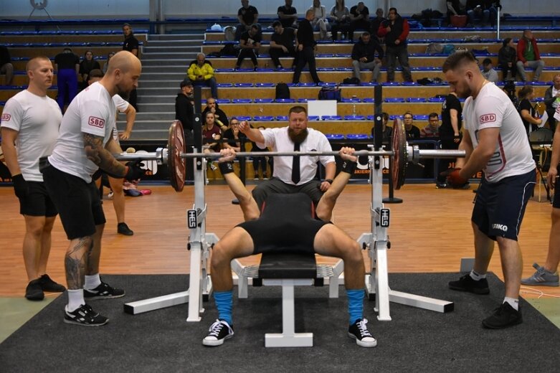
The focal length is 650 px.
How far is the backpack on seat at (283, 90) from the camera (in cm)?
1342.2
